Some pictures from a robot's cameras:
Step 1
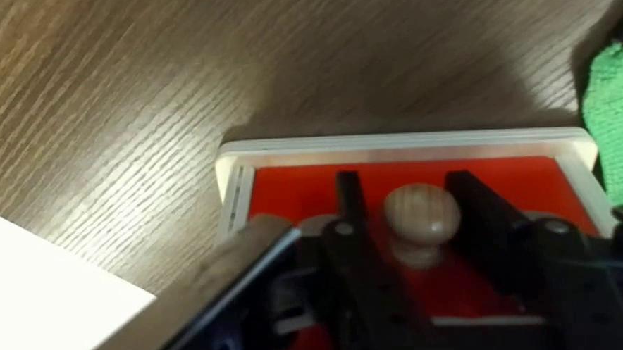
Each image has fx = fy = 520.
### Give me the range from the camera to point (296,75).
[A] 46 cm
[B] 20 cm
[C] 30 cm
B

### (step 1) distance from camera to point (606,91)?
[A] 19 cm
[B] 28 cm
A

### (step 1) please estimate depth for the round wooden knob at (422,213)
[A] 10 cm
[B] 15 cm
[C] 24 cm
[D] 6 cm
B

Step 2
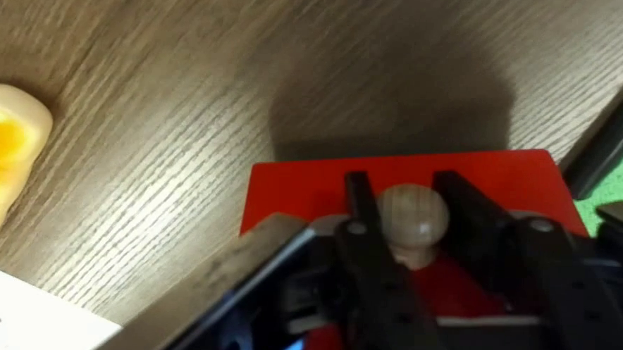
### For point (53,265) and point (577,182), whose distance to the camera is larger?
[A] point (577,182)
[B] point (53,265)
B

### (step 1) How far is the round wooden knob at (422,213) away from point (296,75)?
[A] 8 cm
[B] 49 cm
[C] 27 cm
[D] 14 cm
A

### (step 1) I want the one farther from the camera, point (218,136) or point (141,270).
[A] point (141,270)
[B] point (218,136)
A

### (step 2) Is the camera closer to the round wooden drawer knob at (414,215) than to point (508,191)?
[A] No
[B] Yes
B

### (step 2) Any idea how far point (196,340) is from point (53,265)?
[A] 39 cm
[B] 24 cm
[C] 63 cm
B

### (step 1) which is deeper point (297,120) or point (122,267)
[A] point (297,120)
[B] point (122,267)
B

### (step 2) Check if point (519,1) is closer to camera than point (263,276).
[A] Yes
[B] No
B

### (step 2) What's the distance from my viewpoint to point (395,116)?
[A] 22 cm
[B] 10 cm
A

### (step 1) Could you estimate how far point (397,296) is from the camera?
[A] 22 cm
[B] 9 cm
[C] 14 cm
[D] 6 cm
B

